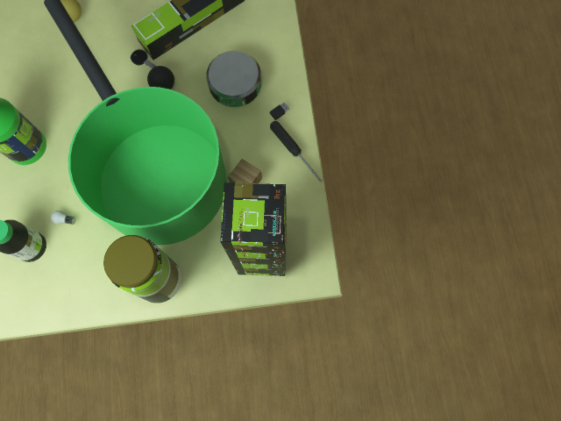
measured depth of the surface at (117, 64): 34.6 inches
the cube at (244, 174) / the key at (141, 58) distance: 10.9 inches
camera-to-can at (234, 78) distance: 32.7 inches
